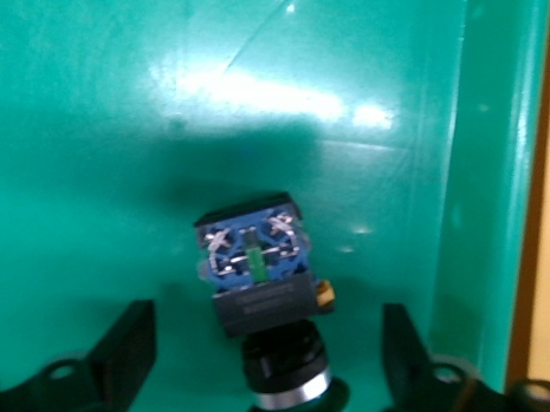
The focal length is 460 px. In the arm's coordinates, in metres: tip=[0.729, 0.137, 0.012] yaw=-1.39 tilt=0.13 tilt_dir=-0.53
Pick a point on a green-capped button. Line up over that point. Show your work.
Green-capped button: pixel (264, 300)
Where the gripper would land: (272, 320)
Offset right in the picture ≈ -0.003 m
Offset up in the picture ≈ 0.012 m
Picture right, in the arm's axes = (cos(yaw), sin(yaw)) = (cos(-1.39), sin(-1.39)) = (0.180, -0.984)
Picture up, in the arm's axes = (-sin(yaw), cos(yaw)) = (0.984, 0.180)
Move = offset right × picture right + offset up × picture up = -0.003 × (0.180, -0.984) + 0.012 × (0.984, 0.180) = (0.011, 0.005) m
Goal = tip + move = (0.729, 0.137) + (0.011, 0.005) = (0.740, 0.142) m
Distance to move = √(0.011² + 0.005²) = 0.012 m
Lined up before the move (within 0.02 m)? 0.012 < 0.02, so yes
